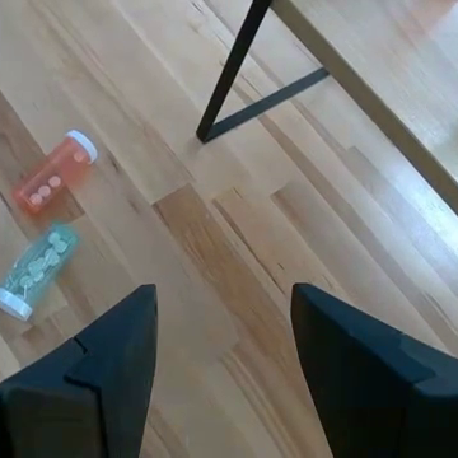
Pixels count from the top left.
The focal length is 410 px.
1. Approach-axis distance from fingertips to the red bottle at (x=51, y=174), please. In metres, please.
0.198 meters
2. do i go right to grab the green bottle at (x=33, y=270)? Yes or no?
no
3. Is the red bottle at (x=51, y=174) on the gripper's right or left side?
left
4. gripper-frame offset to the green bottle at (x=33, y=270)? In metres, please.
left by 0.111 meters, then down by 0.058 meters, then forward by 0.138 meters
